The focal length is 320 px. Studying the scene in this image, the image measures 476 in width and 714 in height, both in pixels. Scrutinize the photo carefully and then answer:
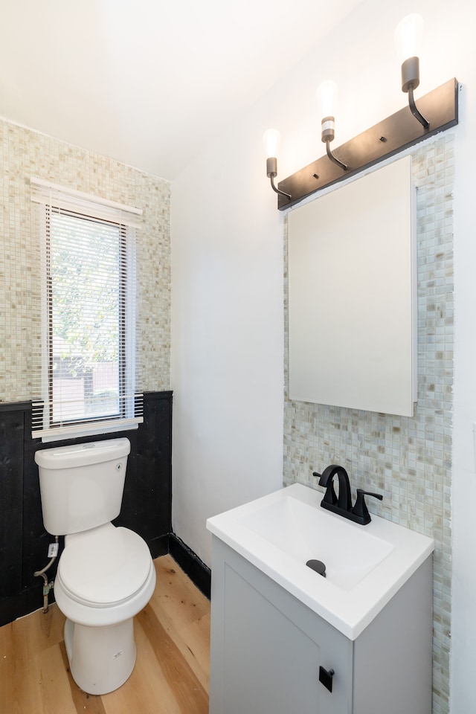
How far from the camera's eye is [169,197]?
7.12 feet

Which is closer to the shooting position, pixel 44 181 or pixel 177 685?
pixel 177 685

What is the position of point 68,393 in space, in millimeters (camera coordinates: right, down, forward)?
(-923, 197, 1771)

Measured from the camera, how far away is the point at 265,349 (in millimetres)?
1442

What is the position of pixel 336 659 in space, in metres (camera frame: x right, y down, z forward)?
(0.21, 0.63, 0.68)

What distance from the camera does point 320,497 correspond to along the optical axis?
118cm

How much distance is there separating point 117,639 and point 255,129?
230 cm

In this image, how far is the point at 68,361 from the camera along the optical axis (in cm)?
177

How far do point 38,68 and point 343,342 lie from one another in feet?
5.37

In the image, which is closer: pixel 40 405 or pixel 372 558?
pixel 372 558

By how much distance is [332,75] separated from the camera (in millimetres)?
1164

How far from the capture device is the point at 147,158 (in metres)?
1.91

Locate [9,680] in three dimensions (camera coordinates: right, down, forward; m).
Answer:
(-0.95, 1.34, 1.35)

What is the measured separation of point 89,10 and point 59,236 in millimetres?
957

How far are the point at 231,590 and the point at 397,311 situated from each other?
3.15ft

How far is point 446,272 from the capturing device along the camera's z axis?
2.92 ft

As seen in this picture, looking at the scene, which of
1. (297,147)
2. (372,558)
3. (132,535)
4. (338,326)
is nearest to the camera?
(372,558)

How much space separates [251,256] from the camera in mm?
1506

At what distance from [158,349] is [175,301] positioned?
1.08 ft

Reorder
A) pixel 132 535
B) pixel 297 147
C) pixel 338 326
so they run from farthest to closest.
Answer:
pixel 132 535 > pixel 297 147 > pixel 338 326

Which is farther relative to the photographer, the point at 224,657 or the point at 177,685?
the point at 177,685

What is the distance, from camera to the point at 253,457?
1512 millimetres

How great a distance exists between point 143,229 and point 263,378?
1.30m
